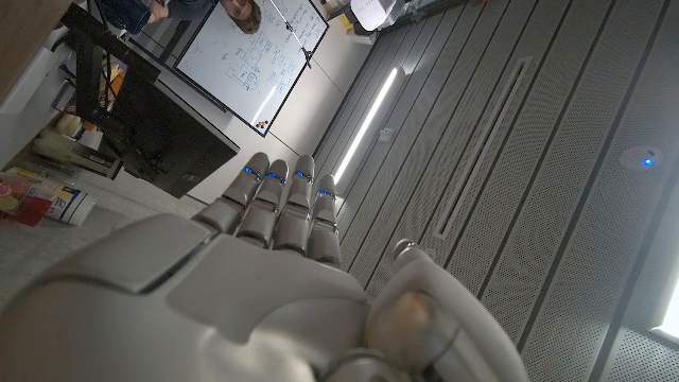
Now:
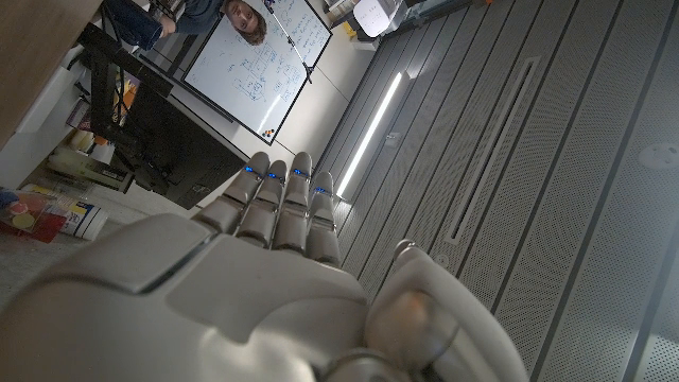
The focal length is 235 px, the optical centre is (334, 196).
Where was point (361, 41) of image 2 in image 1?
[358, 35]
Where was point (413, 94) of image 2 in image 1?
[408, 90]
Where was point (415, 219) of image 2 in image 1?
[405, 214]
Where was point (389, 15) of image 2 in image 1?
[386, 9]
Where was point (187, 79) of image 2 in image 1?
[179, 66]
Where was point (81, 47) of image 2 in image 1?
[65, 28]
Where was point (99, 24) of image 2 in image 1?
[84, 6]
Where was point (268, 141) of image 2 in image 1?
[262, 133]
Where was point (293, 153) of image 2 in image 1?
[288, 147]
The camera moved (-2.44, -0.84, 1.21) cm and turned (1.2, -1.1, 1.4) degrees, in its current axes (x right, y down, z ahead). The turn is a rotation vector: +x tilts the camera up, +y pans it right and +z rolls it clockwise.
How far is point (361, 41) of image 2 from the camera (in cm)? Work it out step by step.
In image 1: (358, 35)
Lens distortion: small, but non-square pixels can throw off triangulation
Depth ≈ 267.9 cm
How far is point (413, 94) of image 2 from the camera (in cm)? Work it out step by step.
In image 1: (408, 90)
Lens distortion: small, but non-square pixels can throw off triangulation
Depth ≈ 214.6 cm
